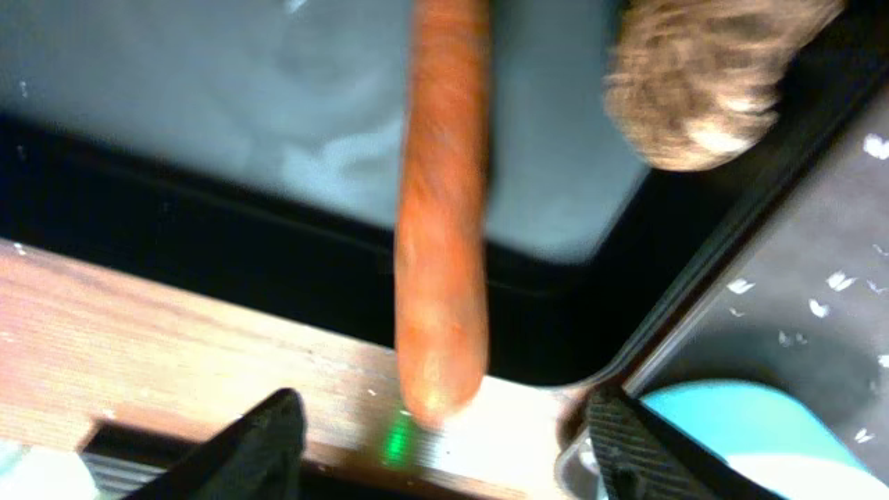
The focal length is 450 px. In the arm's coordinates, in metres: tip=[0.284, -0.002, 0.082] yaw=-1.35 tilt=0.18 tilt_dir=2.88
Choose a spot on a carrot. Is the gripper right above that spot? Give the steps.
Carrot: at (439, 231)
Spot straight below the gripper: (455, 305)
Offset right in the picture: about -0.005 m
Offset up in the picture: about 0.018 m
Picture right, in the arm's axes = (cos(yaw), sin(yaw)) = (cos(-1.35), sin(-1.35)) = (0.219, -0.976)
Picture up, in the arm's axes = (-sin(yaw), cos(yaw)) = (0.976, 0.219)
Move = offset right * picture right + offset up * picture up = -0.005 * (0.219, -0.976) + 0.018 * (0.976, 0.219) = (0.016, 0.009) m
Goal = tip + move = (0.284, -0.002) + (0.016, 0.009) = (0.300, 0.007) m
Distance to move = sqrt(0.016^2 + 0.009^2) = 0.018 m
Lined up (within 0.02 m)? 0.018 < 0.02, so yes
